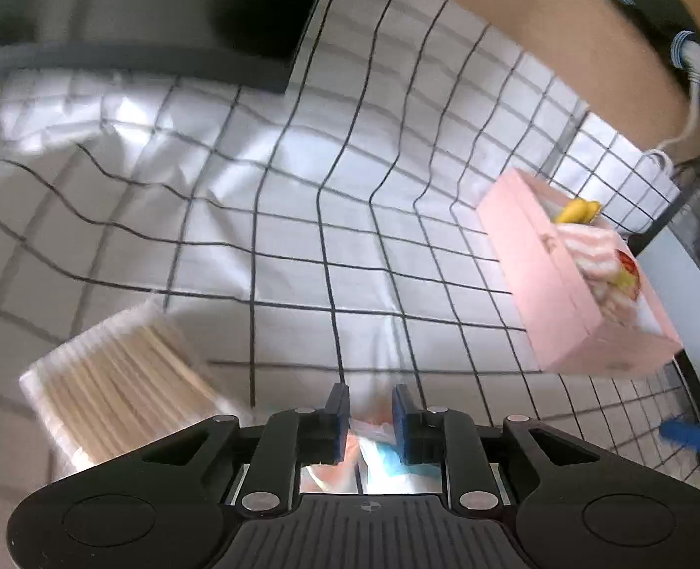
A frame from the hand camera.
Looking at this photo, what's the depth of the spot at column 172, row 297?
171 millimetres

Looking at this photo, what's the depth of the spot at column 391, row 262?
257 millimetres

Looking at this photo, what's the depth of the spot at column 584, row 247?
254 millimetres

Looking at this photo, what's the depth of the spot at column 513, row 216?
310 millimetres

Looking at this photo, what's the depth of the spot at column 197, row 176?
219 millimetres

